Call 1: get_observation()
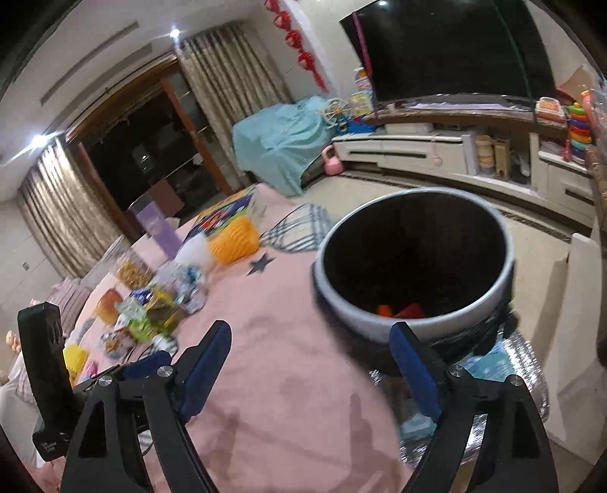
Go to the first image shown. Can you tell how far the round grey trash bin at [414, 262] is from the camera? 316 mm.
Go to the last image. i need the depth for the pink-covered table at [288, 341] 212 mm.
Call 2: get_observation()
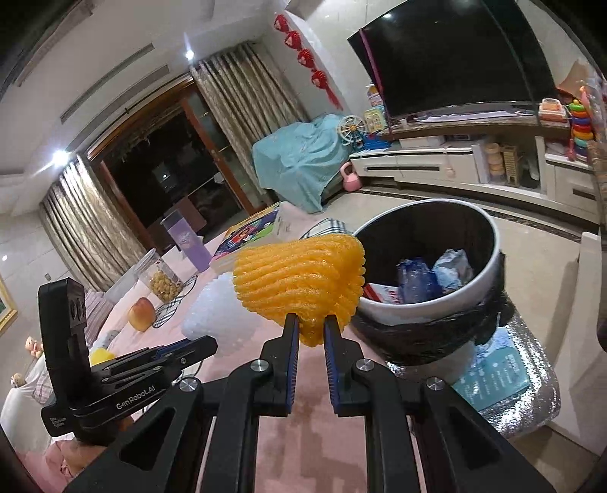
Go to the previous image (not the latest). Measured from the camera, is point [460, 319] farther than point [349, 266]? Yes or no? No.
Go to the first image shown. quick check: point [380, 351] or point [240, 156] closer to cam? Point [380, 351].
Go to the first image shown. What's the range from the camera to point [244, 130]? 2063 mm.
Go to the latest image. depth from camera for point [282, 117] 2481 mm.
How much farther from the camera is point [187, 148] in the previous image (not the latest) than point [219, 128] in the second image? 551 mm.
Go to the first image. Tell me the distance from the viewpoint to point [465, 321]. 131 mm.
